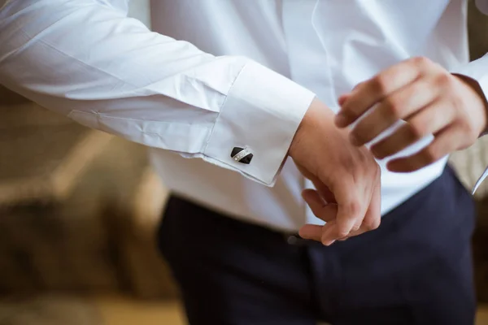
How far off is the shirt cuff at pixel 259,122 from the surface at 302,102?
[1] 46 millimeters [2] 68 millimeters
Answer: 1
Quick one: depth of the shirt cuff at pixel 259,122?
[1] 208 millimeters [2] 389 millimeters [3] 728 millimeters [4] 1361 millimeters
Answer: 3
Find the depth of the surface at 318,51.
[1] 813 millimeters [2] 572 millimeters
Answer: 1
